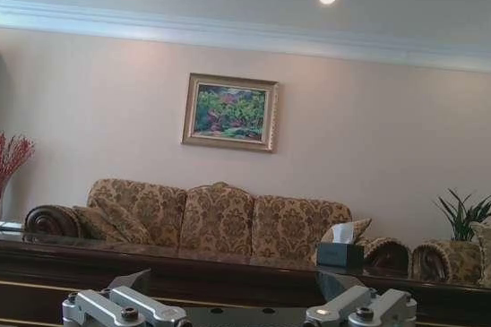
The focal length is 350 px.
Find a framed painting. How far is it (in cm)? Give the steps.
Position in the image: (230, 113)
Endpoints: (187, 107), (277, 117)
Apparent size = sqrt((277 - 187)**2 + (117 - 107)**2) = 91 px
True size ~ 78.8 cm
Depth = focal length * true size / apparent size = 350 * 78.8 / 91 = 303.1 cm
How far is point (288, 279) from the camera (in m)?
0.85
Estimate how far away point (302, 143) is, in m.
3.03
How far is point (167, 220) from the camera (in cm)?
262.6
